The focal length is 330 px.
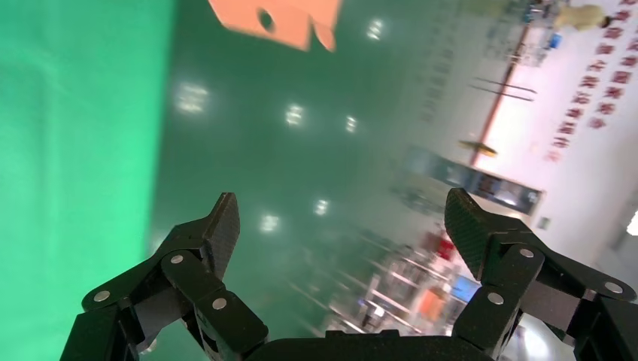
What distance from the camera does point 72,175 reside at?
295 mm

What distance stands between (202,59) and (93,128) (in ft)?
0.424

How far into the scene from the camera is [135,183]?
0.346m

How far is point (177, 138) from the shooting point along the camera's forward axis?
1.194ft

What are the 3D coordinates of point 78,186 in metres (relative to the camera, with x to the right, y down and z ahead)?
(-0.226, 0.003, 0.304)

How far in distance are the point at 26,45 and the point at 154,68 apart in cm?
9.4

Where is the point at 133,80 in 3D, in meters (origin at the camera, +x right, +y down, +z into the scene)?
(-0.176, -0.097, 0.306)

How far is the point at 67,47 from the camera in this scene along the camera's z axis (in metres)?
0.259

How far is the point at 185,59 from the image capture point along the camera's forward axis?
1.103 ft

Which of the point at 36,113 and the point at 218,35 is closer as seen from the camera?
the point at 36,113

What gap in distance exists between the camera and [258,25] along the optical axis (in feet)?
1.299

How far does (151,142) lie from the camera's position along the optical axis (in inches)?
13.50

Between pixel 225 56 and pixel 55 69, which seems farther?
pixel 225 56

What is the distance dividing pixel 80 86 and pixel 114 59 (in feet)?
0.122

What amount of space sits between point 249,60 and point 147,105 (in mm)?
139

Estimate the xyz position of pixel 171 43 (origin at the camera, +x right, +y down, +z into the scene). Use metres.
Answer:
(-0.147, -0.137, 0.319)

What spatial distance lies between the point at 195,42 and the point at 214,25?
2.9cm

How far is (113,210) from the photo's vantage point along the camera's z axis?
0.339 m

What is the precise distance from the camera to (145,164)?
1.140 ft

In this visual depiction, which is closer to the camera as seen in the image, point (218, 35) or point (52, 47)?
point (52, 47)

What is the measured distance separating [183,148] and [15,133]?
14.7cm
